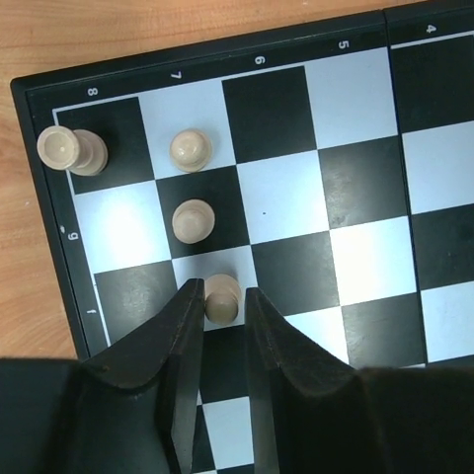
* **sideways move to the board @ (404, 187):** 70 millimetres right
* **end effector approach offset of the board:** 42 millimetres
